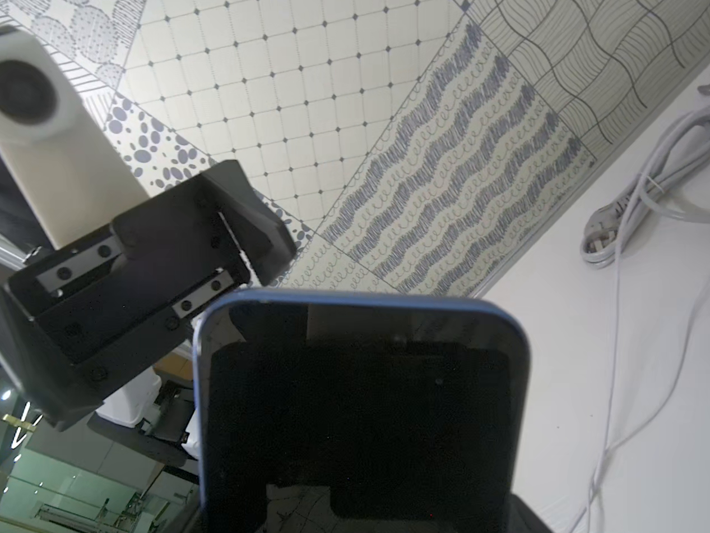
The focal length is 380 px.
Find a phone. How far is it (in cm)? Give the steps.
Position in the image: (360, 396)
Edges: (201, 468), (513, 468)
Size in the image = 513 - 201 = 312 px
True size ≈ 6.9 cm
Distance = focal length * true size / size in the image = 380 * 6.9 / 312 = 8.4 cm
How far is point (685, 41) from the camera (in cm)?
51.5
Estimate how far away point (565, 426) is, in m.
0.384
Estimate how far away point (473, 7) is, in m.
0.489
